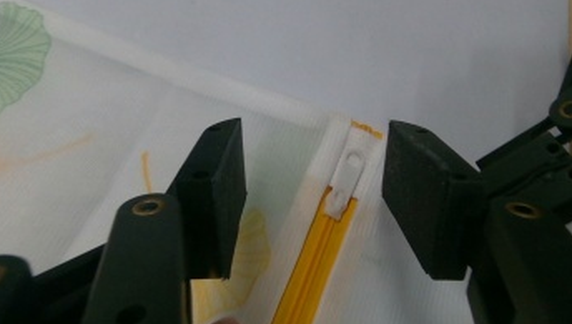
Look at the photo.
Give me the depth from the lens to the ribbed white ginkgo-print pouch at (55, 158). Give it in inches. 5 inches
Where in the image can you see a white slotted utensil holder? no white slotted utensil holder in view
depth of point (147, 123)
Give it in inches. 5 inches
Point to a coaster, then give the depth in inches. not in this picture
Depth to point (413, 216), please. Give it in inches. 4 inches
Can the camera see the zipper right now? yes
